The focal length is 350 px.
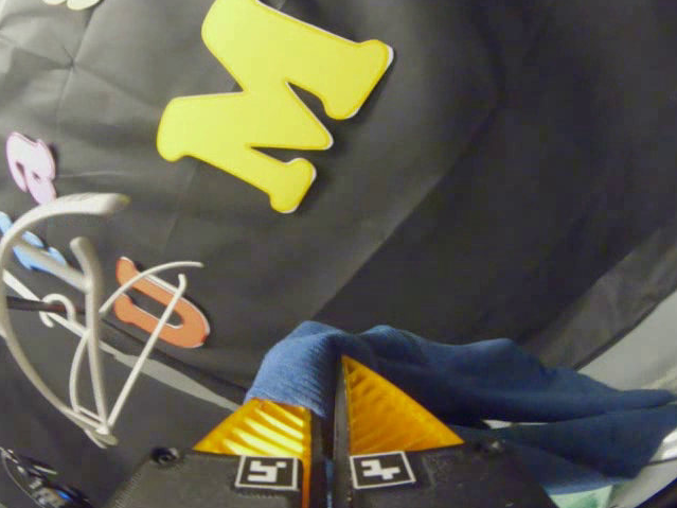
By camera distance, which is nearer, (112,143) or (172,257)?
(112,143)

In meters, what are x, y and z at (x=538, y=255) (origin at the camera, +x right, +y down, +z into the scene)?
(0.432, 0.011, 0.646)

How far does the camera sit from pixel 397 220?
0.580m

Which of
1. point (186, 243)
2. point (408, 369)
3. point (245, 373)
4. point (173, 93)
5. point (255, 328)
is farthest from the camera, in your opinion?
point (245, 373)

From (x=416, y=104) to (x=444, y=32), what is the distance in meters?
0.139

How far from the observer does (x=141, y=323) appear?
2.669 feet

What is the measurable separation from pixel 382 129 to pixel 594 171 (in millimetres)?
457

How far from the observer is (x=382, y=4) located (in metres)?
0.357

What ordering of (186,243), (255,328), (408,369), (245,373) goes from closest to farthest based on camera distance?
(408,369) < (186,243) < (255,328) < (245,373)

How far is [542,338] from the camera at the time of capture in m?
0.840

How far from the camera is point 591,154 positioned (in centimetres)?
50.3

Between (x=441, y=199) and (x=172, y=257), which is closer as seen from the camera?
(x=441, y=199)

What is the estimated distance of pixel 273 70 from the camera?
42.4cm

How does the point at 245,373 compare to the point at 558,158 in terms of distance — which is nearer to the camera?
the point at 558,158

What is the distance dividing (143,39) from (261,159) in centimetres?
32.3

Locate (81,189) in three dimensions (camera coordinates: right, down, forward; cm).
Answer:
(-55.1, -14.5, 56.6)

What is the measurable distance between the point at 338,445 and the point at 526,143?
0.584 m

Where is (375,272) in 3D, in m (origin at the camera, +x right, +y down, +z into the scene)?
(0.073, 0.041, 0.663)

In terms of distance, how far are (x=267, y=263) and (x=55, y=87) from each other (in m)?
0.621

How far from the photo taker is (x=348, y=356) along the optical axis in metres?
0.150

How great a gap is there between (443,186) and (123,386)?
0.998 meters

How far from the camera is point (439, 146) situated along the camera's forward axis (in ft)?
1.630

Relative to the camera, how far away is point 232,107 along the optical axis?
46.2cm
